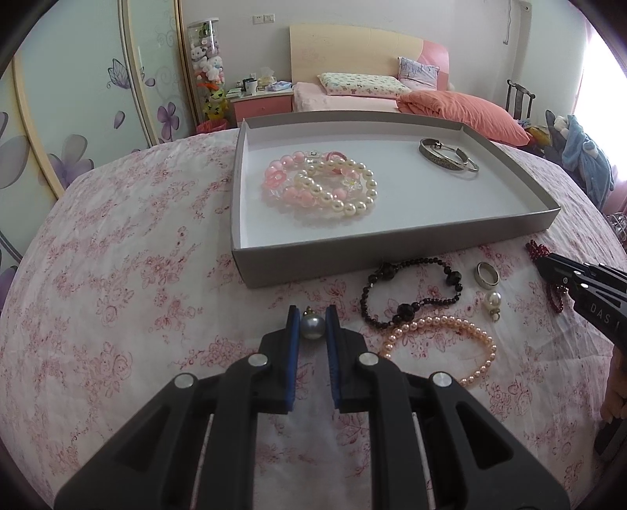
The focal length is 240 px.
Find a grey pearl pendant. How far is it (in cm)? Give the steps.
Location: (312, 328)
Edges: (312, 340), (313, 311)
Apparent span = sqrt((313 - 312)^2 + (340 - 311)^2) = 29 px
Actual span ≈ 1.5 cm
Depth = focal length * actual span / apparent span = 240 * 1.5 / 29 = 12.4 cm
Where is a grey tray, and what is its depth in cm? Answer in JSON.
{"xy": [392, 251], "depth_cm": 13.6}
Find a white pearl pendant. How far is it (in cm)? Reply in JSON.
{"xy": [493, 304], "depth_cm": 12.1}
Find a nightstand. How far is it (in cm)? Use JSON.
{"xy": [260, 104], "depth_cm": 150.4}
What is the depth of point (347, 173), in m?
0.193
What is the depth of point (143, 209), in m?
0.192
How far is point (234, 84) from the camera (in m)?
1.574
